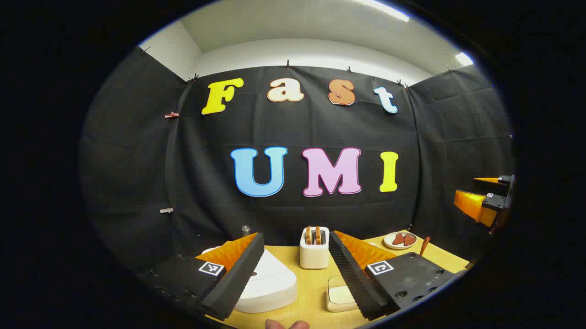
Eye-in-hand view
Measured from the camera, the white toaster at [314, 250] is 47 cm away.
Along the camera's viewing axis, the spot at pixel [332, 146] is 82 cm out.
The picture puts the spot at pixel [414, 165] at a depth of 81 cm.
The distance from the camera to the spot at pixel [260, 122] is 83 cm.
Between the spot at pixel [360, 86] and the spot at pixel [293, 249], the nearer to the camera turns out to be the spot at pixel [293, 249].
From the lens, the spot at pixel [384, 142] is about 82 cm away.
